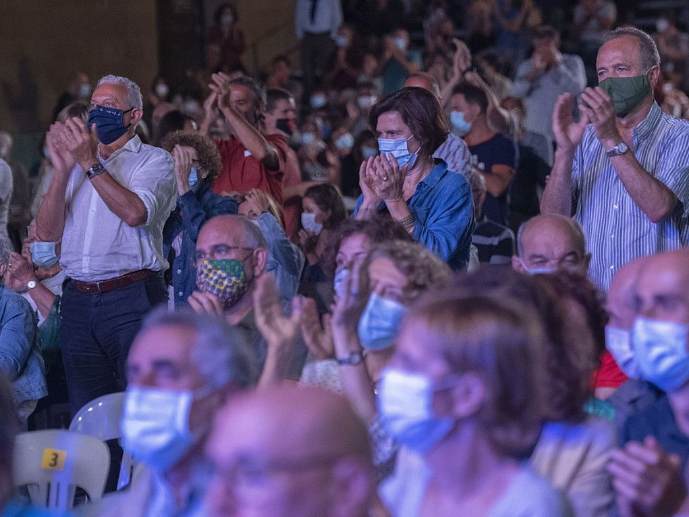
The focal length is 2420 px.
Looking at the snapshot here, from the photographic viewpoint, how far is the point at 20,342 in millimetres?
9469

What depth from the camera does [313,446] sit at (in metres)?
3.75

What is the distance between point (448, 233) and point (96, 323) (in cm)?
164

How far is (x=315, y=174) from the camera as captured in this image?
55.1 ft

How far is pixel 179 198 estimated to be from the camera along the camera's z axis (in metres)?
10.0

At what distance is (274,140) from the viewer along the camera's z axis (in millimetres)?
12192

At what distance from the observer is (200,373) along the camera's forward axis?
5.02 meters

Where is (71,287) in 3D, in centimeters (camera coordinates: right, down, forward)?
(-105, 11, 930)

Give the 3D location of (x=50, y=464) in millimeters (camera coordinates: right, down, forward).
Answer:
(-837, 588, 6894)

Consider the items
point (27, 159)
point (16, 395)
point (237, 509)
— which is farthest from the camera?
point (27, 159)

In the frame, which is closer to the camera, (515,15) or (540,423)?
(540,423)

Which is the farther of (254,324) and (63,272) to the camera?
(63,272)

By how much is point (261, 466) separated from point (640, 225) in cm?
451

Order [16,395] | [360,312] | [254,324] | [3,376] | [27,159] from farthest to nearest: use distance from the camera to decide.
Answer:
[27,159] → [16,395] → [254,324] → [360,312] → [3,376]

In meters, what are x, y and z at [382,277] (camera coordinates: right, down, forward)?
(0.10, 0.05, 6.34)

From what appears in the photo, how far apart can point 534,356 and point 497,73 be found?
16.1 m

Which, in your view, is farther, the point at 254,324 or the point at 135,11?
the point at 135,11

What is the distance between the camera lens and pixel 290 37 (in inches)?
1238

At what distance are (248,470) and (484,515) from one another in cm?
60

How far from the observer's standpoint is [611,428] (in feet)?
16.7

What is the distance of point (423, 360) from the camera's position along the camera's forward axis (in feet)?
14.2

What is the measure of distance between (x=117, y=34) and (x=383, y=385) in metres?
23.9

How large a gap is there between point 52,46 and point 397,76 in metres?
5.41
